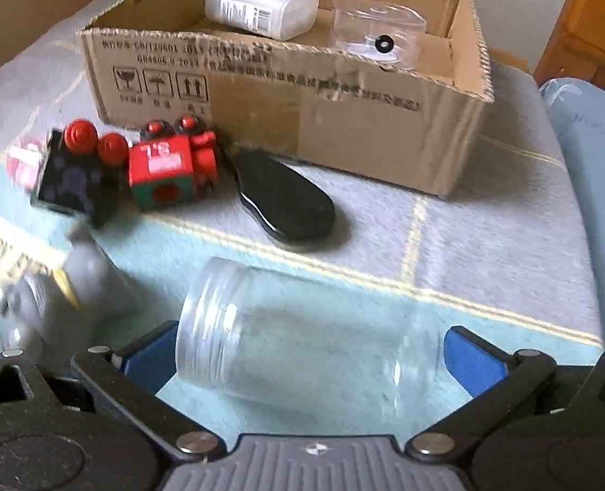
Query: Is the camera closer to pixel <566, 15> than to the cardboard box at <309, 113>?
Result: no
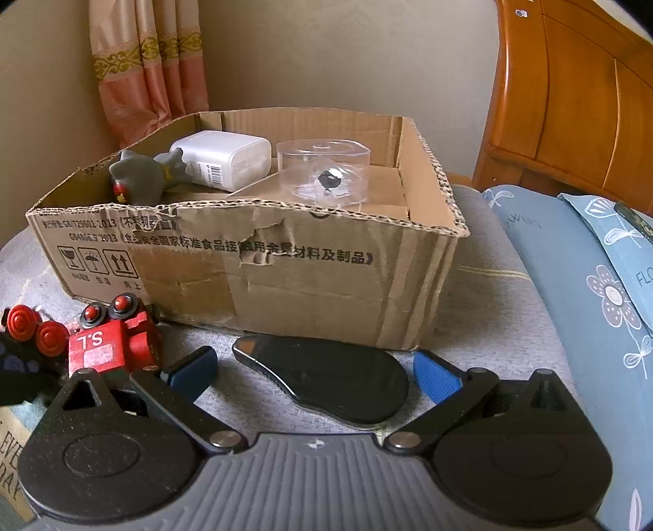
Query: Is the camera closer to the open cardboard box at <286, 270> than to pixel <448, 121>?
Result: yes
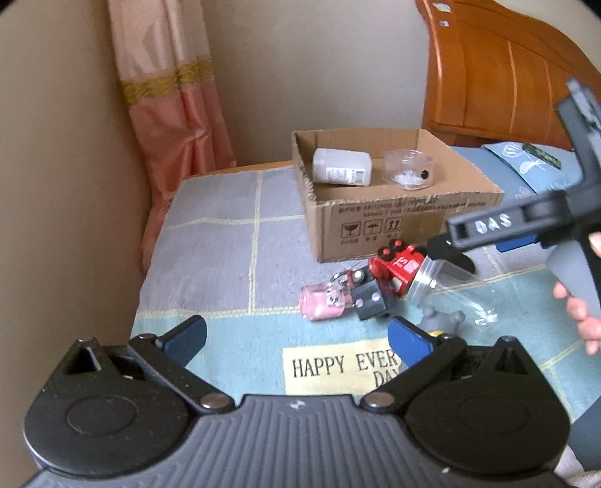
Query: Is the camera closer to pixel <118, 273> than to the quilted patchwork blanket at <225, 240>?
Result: no
